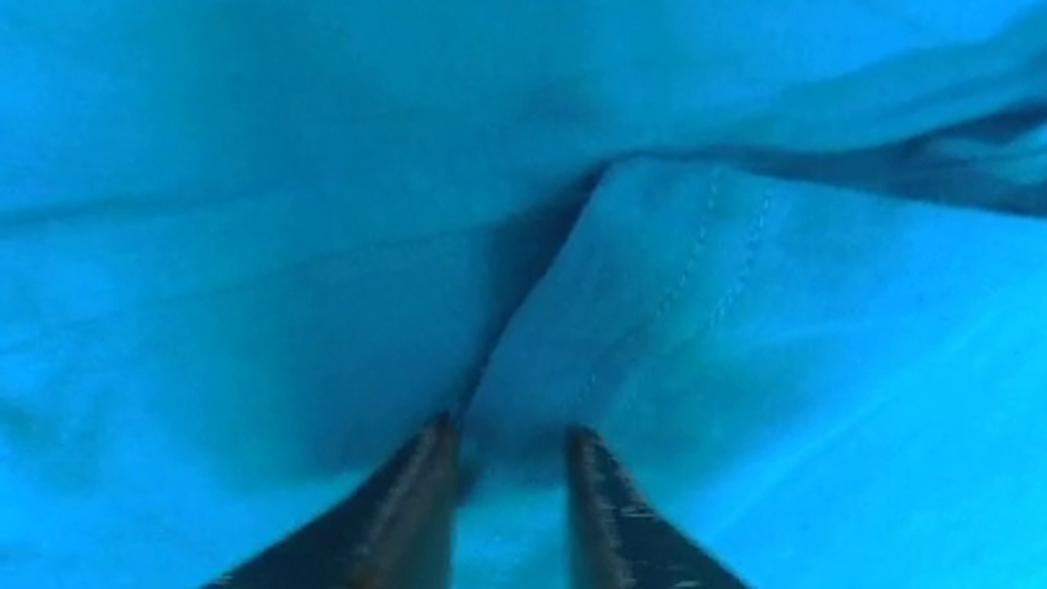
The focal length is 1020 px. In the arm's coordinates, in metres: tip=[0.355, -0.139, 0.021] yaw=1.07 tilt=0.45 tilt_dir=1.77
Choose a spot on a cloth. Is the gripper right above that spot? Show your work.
Cloth: at (831, 102)
Going straight down, the gripper lands at: (496, 420)
Offset right in the image ≈ 0.050 m
Offset up in the image ≈ 0.046 m
Image right, in the arm's axes = (cos(yaw), sin(yaw)) = (cos(1.07), sin(1.07)) = (0.480, 0.877)
Image up, in the arm's axes = (-sin(yaw), cos(yaw)) = (-0.877, 0.480)
Move = offset right × image right + offset up × image up = 0.050 × (0.480, 0.877) + 0.046 × (-0.877, 0.480) = (-0.016, 0.066) m
Target = tip + move = (0.355, -0.139) + (-0.016, 0.066) = (0.339, -0.073) m
Length of the move = √((-0.016)² + 0.066²) = 0.068 m
Lined up (within 0.02 m)? 0.068 ≥ 0.02, so no
